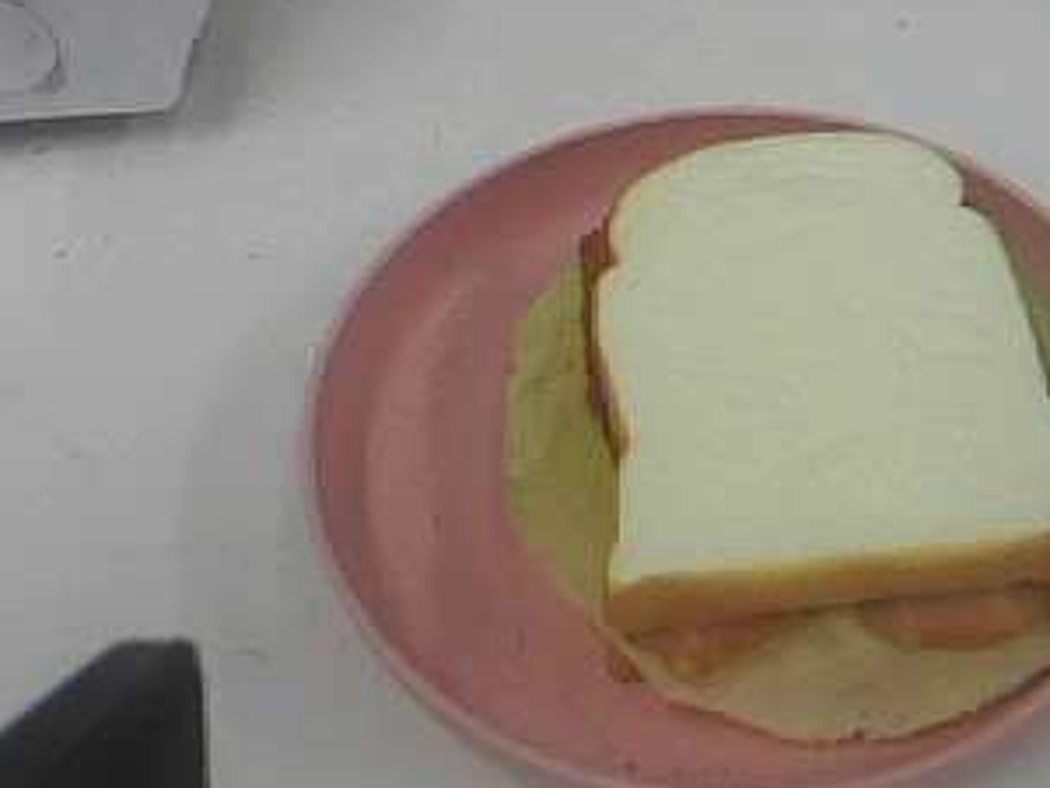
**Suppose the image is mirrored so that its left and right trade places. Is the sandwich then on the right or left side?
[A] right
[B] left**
[B] left

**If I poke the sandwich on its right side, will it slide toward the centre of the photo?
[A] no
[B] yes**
[B] yes

